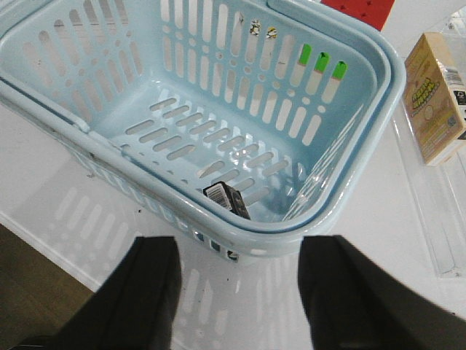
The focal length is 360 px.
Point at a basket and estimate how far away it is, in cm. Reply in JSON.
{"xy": [173, 98], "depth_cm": 49.4}
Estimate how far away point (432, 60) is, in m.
0.46
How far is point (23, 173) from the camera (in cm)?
42.8
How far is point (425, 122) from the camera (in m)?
0.47
